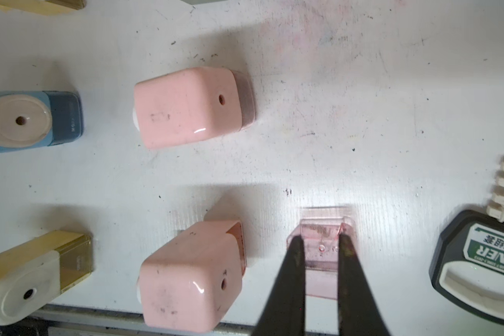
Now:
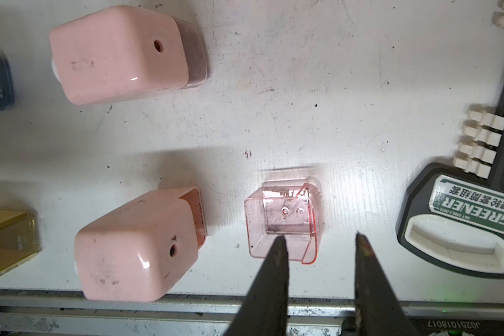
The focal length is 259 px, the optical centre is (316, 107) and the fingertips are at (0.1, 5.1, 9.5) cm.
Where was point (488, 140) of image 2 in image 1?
out of view
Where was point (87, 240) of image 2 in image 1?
[151, 271]
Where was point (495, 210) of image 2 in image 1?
out of view
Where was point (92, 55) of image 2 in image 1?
[169, 109]
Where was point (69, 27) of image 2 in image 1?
[150, 84]
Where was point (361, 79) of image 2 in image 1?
[397, 127]
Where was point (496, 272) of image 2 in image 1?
out of view
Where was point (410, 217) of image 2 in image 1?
[444, 263]
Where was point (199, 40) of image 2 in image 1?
[249, 87]
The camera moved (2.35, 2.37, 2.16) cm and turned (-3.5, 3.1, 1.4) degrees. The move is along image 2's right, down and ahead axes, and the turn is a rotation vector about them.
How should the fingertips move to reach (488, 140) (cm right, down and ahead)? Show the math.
In image 1: out of view, so can't triangulate
Depth by eye ≈ 19.9 cm
Right of the camera = (x − centre x) × depth ÷ focal length = (488 − 316) × 19.9 ÷ 259 = 13.2 cm
Down from the camera = (y − centre y) × depth ÷ focal length = (140 − 107) × 19.9 ÷ 259 = 2.5 cm
From the fingertips = (right, down, depth) − fingertips = (13.2, 2.5, 19.9) − (0.1, 5.1, 9.5) = (13.1, -2.6, 10.4) cm
Between the fingers? no
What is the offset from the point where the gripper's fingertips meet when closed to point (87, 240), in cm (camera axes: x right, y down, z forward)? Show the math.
In image 1: (151, 271)
Lens distortion: small
Corrected for the turn = (151, 271) rotated by (3.5, -3.1, -1.4) degrees = (141, 259)
Disparity in x = 141 − 87 = 54 px
Pixels from centre = 141 − 316 = -175 px
Depth = (focal length × move right − pixels from centre × move ahead) ÷ disparity = (259 × 2.35 − (-175) × 2.16) ÷ 54 = (608.65 − (-378)) ÷ 54 = 986.65 ÷ 54 = 18.3 cm
Right of the camera ≈ -16.3 cm
Down from the camera ≈ 8.8 cm
From the fingertips = (right, down, depth) − fingertips = (-16.3, 8.8, 18.3) − (0.1, 5.1, 9.5) = (-16.4, 3.7, 8.8) cm
Between the fingers? no
